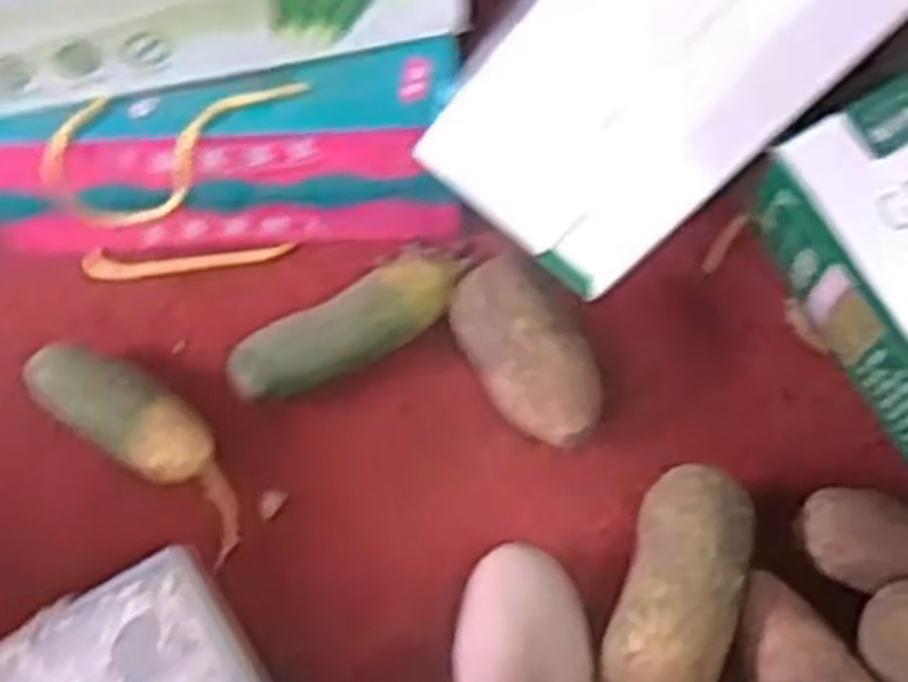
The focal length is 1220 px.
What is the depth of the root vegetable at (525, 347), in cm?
83.4
